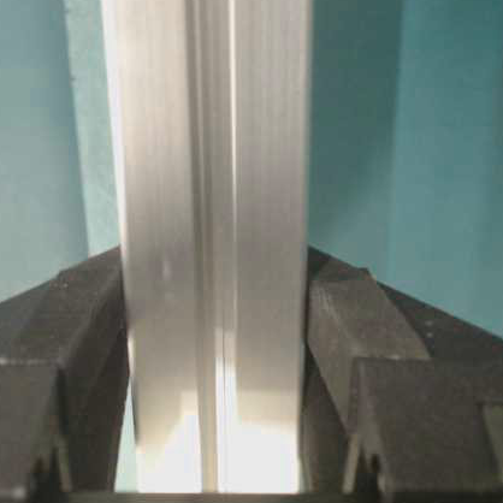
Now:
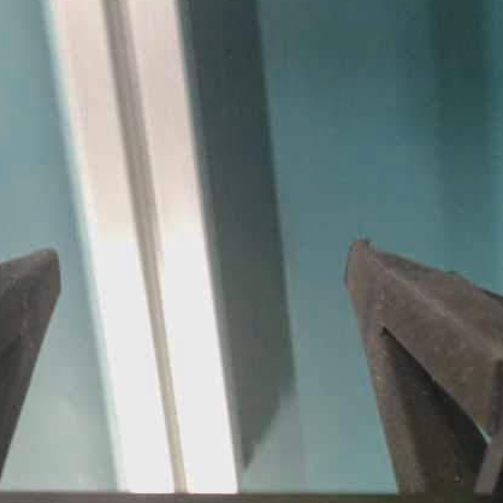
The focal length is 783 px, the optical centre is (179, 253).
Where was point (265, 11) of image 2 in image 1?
out of view
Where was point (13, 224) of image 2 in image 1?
[16, 94]
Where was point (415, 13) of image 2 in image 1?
out of view
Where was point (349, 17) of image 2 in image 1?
out of view
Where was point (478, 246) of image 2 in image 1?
out of view
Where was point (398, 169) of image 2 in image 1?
[455, 70]
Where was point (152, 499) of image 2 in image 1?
on the gripper
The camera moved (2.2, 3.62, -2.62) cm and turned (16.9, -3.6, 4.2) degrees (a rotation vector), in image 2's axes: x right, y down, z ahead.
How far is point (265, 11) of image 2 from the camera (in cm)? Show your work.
In image 1: out of view, so can't triangulate
Depth ≈ 25.1 cm
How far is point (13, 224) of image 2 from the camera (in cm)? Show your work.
In image 1: (16, 94)
Lens distortion: small
With the camera's turn undone = (16, 94) rotated by (-16.9, 3.6, -4.2) degrees = (66, 338)
Shift in y = 338 − 224 = 114 px
Pixels from centre = 338 − 253 = 85 px
Depth = (focal length × move down − pixels from centre × move ahead) / shift = (783 × 3.62 − 85 × (-2.62)) / 114 = (2834.46 − (-222.7)) / 114 = 3057.16 / 114 = 26.8 cm
